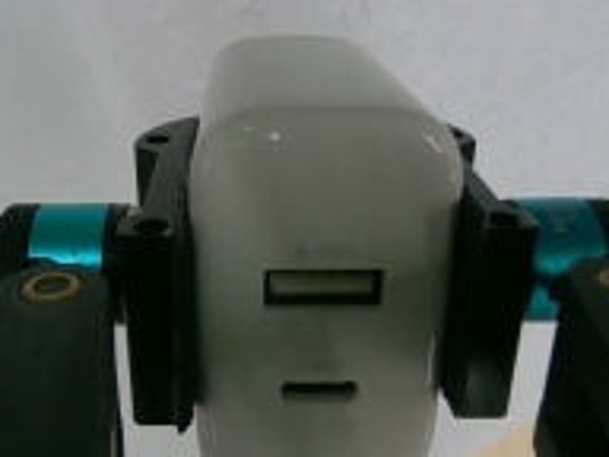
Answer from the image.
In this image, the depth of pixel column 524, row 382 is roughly 29.5 cm.
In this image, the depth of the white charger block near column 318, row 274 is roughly 8.8 cm.
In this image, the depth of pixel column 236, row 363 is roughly 9.1 cm.
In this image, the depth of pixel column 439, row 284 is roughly 9.0 cm.
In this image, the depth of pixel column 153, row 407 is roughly 8.7 cm.
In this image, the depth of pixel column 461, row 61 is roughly 27.0 cm.
